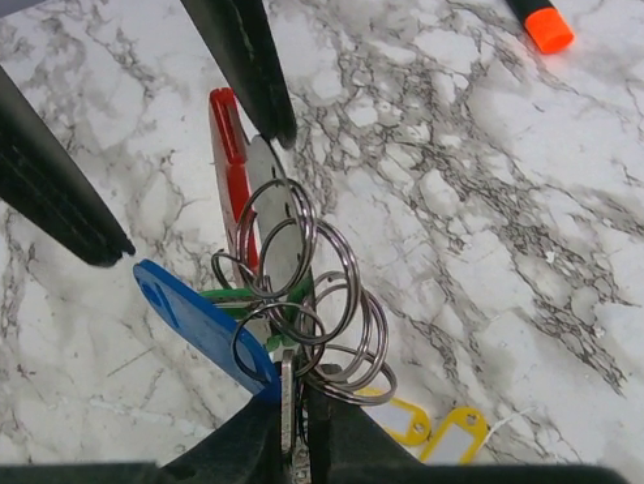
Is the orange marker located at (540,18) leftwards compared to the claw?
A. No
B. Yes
A
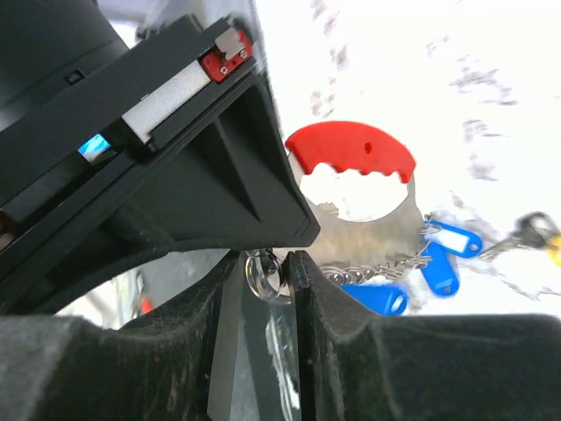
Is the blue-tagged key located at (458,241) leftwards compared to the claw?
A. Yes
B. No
B
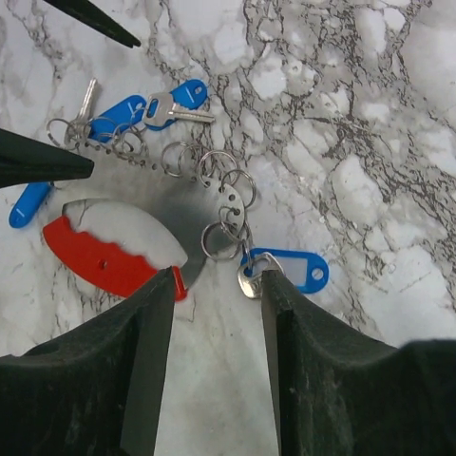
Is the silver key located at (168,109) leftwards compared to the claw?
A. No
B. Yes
B
